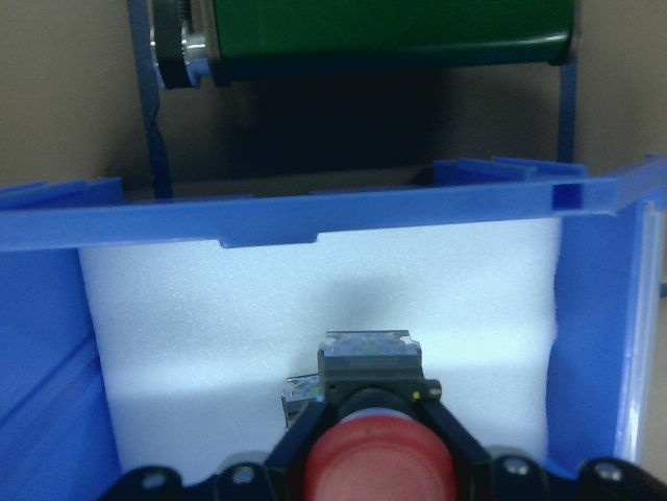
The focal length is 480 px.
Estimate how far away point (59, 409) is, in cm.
22.9
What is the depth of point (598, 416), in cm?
25.8
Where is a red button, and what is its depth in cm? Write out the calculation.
Location: (383, 458)
Edges: (307, 458), (450, 458)
Span in pixels = 450 - 307 = 143 px
Physical span ≈ 3.5 cm
Distance from the camera = focal length × physical span / span in pixels = 480 × 3.5 / 143 = 11.7 cm
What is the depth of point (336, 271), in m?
0.27
